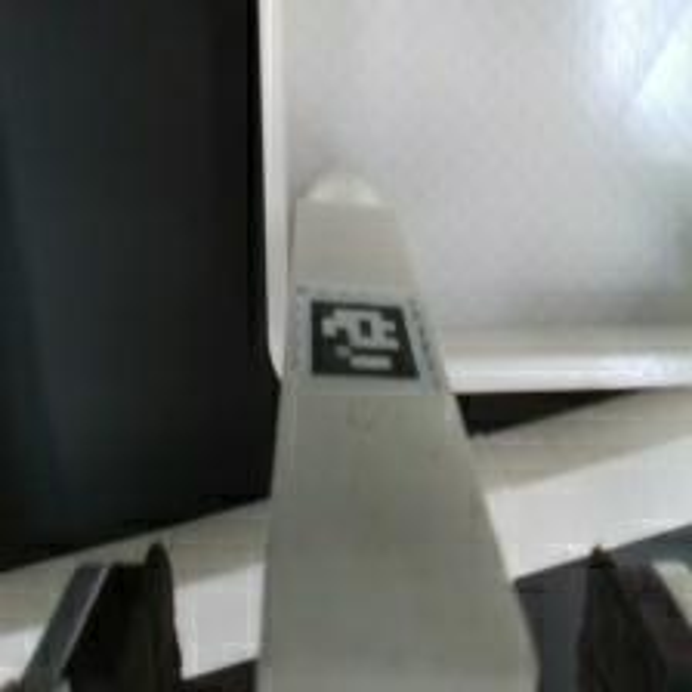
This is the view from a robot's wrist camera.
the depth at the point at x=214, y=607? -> ~17.3 centimetres.
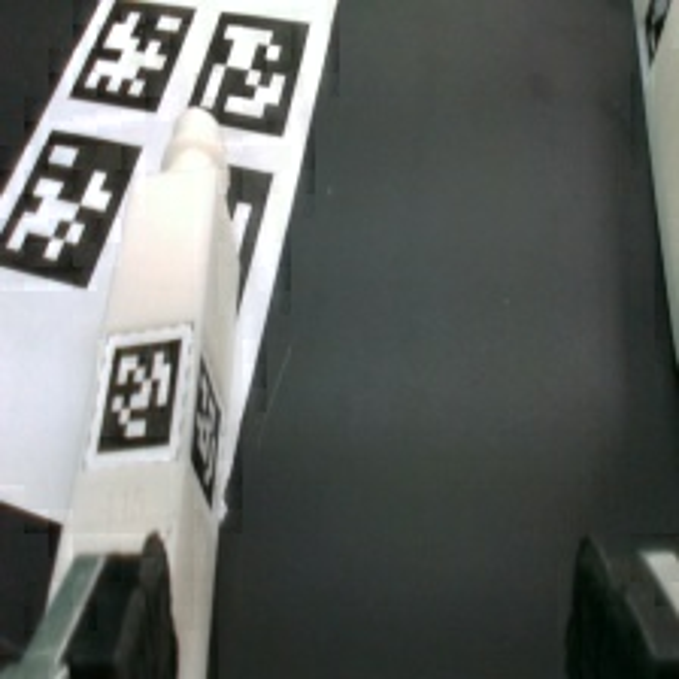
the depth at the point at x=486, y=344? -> ~16.7 centimetres.
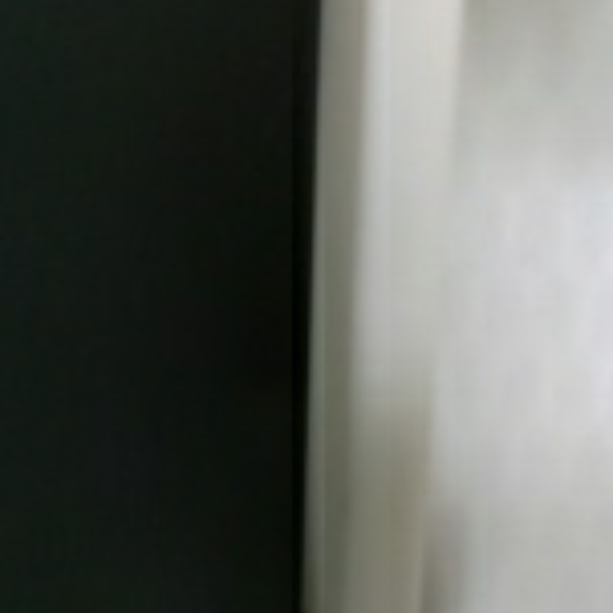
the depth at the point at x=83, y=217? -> ~8.9 centimetres.
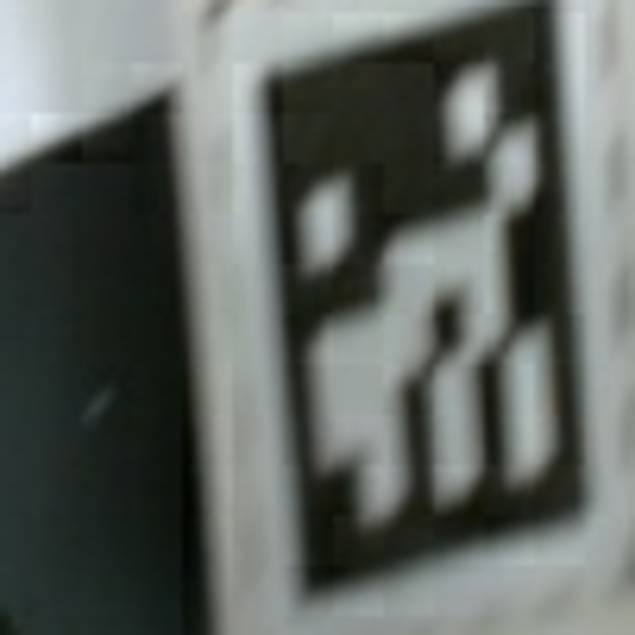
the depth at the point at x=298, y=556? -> ~6.9 centimetres.
